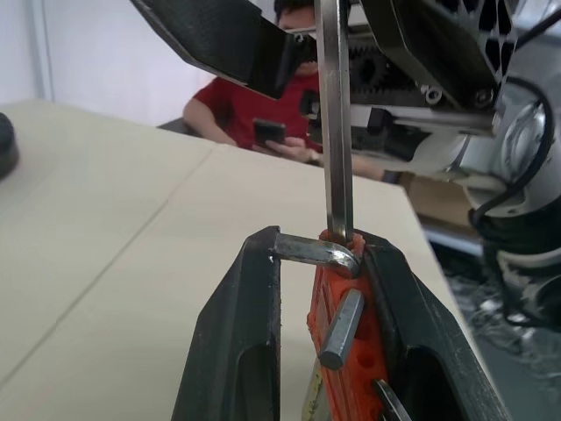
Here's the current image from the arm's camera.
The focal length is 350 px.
> depth from camera for the spot at pixel <472, 82>
[cm] A rough figure will do. Reply in plain English.
Looks like 9 centimeters.
> How far into the scene is the spot at pixel <455, 17>, counting from the camera? [cm] A rough figure will do. Reply in plain English.
The spot at pixel <455, 17> sits about 7 centimeters away.
> Distance between the spot at pixel <348, 234> and the spot at pixel <277, 77> please
[cm] A rough figure will do. Reply in plain English.
I'd say 7 centimeters.
> What's the z-distance of the spot at pixel <348, 234> from the camera? [cm] A rough figure will do. Reply in plain English.
The spot at pixel <348, 234> sits about 9 centimeters away.
> What's the z-distance of the spot at pixel <277, 77> from the camera? [cm] A rough figure will do. Reply in plain English.
13 centimeters, roughly.
> What is the depth value of the spot at pixel <374, 262>? [cm] A rough figure will do. Reply in plain English.
Looks like 8 centimeters.
> the spot at pixel <491, 118> further than 19 centimeters from cam
Reply YES or NO.
NO
